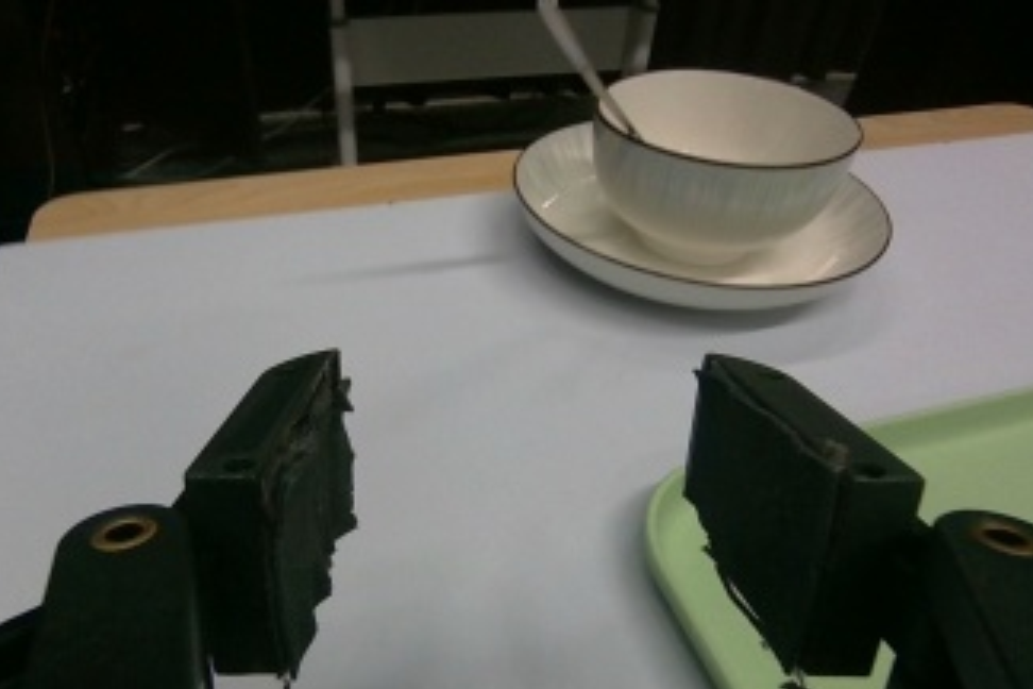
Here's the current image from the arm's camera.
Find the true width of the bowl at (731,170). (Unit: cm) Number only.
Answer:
10.2
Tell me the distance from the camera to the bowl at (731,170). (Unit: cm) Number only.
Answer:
27.1
